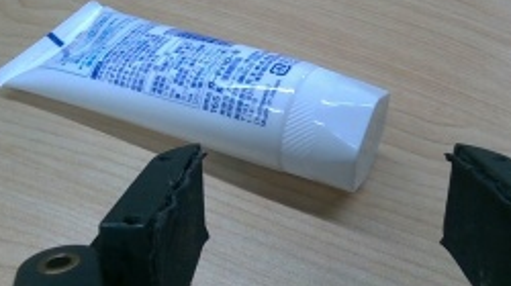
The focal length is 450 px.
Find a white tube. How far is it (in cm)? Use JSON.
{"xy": [238, 99], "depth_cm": 14.6}
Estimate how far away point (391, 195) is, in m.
0.163
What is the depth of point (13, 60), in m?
0.188
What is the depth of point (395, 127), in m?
0.182
